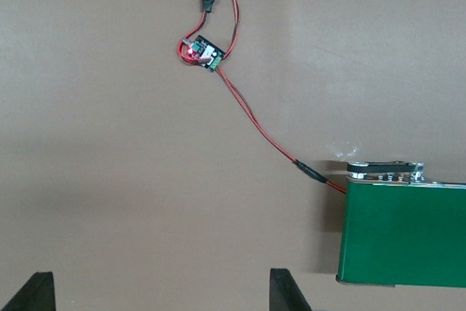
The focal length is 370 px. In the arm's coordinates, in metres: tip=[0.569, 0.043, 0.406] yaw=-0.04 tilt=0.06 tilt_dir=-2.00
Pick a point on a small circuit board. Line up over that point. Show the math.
Small circuit board: at (206, 51)
Where the gripper would land: (187, 142)
Error right in the picture ≈ 0.031 m
Error up in the picture ≈ 0.138 m
Picture right, in the arm's axes = (cos(yaw), sin(yaw)) = (cos(-0.04), sin(-0.04)) = (0.999, -0.040)
Picture up, in the arm's axes = (-sin(yaw), cos(yaw)) = (0.040, 0.999)
Move = error right * picture right + error up * picture up = 0.031 * (0.999, -0.040) + 0.138 * (0.040, 0.999) = (0.036, 0.137) m
Goal = tip + move = (0.569, 0.043) + (0.036, 0.137) = (0.605, 0.180) m
Length of the move = sqrt(0.036^2 + 0.137^2) = 0.142 m
Lined up before moving (within 0.02 m)? 0.142 >= 0.02, so no
